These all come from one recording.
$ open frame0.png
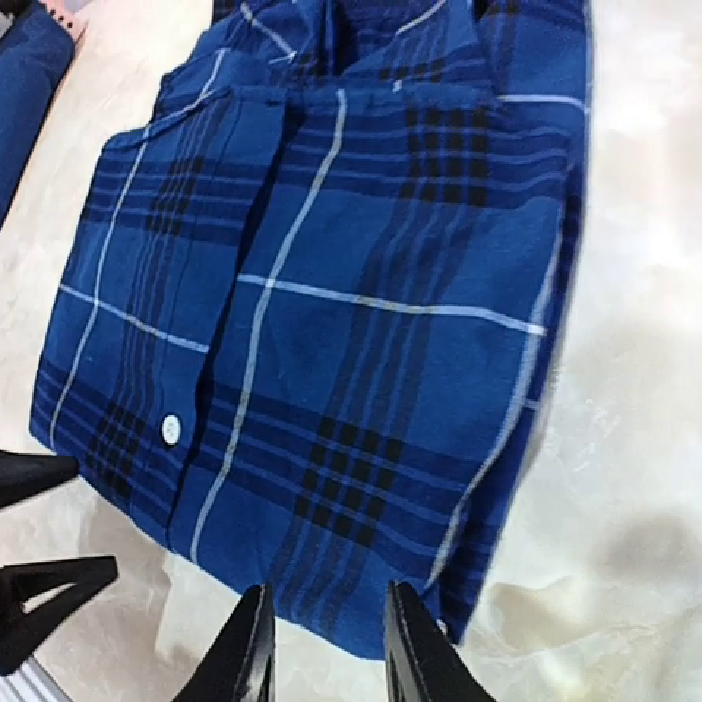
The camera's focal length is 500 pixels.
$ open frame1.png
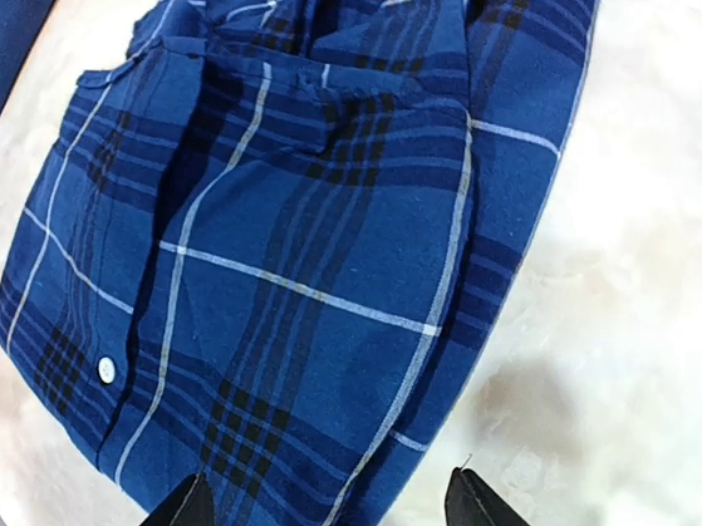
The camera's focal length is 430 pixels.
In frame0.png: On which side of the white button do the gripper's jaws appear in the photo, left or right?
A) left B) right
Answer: B
